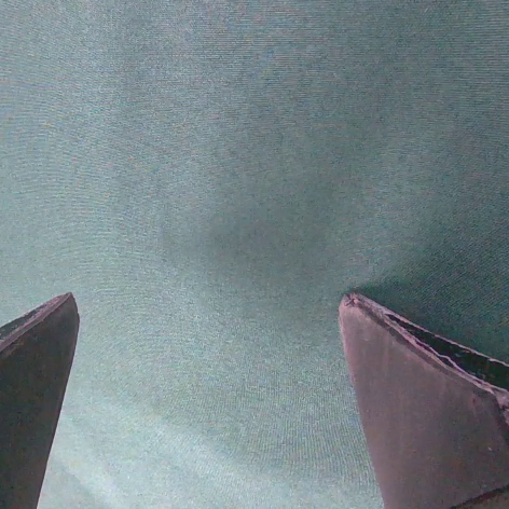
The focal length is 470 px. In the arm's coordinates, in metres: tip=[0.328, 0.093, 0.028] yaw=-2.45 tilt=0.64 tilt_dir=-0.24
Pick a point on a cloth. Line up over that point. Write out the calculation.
Cloth: at (210, 157)
Where the gripper would land: (225, 285)
Gap right in the image: about -0.006 m
Gap up in the image: about 0.044 m
Image right, in the arm's axes = (cos(yaw), sin(yaw)) = (cos(-2.45), sin(-2.45)) = (-0.770, -0.638)
Image up, in the arm's axes = (-sin(yaw), cos(yaw)) = (0.638, -0.770)
Move = gap right * image right + gap up * image up = -0.006 * (-0.770, -0.638) + 0.044 * (0.638, -0.770) = (0.033, -0.030) m
Goal = tip + move = (0.328, 0.093) + (0.033, -0.030) = (0.361, 0.063) m
Distance to move = sqrt(0.033^2 + (-0.030)^2) = 0.045 m
Lined up before the move (within 0.02 m)? 0.045 >= 0.02, so no
